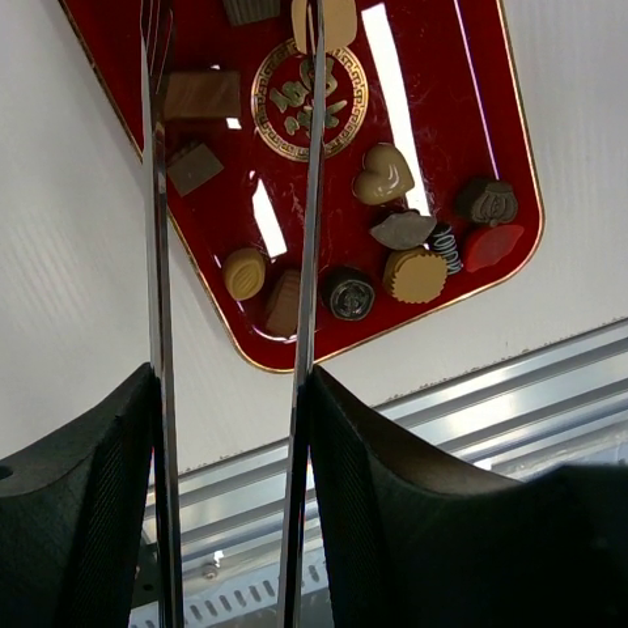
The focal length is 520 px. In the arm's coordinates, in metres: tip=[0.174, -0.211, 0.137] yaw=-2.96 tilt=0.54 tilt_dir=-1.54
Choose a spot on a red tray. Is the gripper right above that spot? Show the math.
Red tray: pixel (452, 72)
Spot straight below the gripper: (212, 280)
Offset right in the image ≈ 0.114 m
Offset up in the image ≈ 0.096 m
Image right, in the arm's axes = (cos(yaw), sin(yaw)) = (cos(-2.96), sin(-2.96)) = (-0.984, -0.181)
Image up, in the arm's axes = (-sin(yaw), cos(yaw)) = (0.181, -0.984)
Move = offset right × image right + offset up × image up = 0.114 × (-0.984, -0.181) + 0.096 × (0.181, -0.984) = (-0.095, -0.115) m
Goal = tip + move = (0.174, -0.211) + (-0.095, -0.115) = (0.079, -0.326) m
Distance to move = √((-0.095)² + (-0.115)²) = 0.149 m
Lined up (within 0.02 m)? 0.149 ≥ 0.02, so no
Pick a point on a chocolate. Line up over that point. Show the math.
Chocolate: pixel (486, 202)
Spot straight below the gripper: (212, 280)
Offset right in the image ≈ 0.134 m
Offset up in the image ≈ 0.037 m
Image right, in the arm's axes = (cos(yaw), sin(yaw)) = (cos(-2.96), sin(-2.96)) = (-0.984, -0.181)
Image up, in the arm's axes = (-sin(yaw), cos(yaw)) = (0.181, -0.984)
Move = offset right × image right + offset up × image up = 0.134 × (-0.984, -0.181) + 0.037 × (0.181, -0.984) = (-0.125, -0.061) m
Goal = tip + move = (0.174, -0.211) + (-0.125, -0.061) = (0.049, -0.272) m
Distance to move = √((-0.125)² + (-0.061)²) = 0.139 m
Lined up before moving (within 0.02 m)? 0.139 ≥ 0.02, so no
